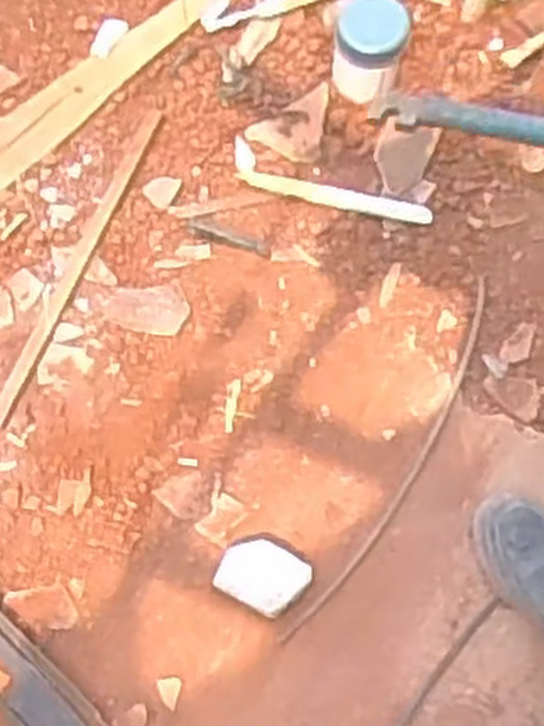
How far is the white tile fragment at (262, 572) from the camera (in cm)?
120.2
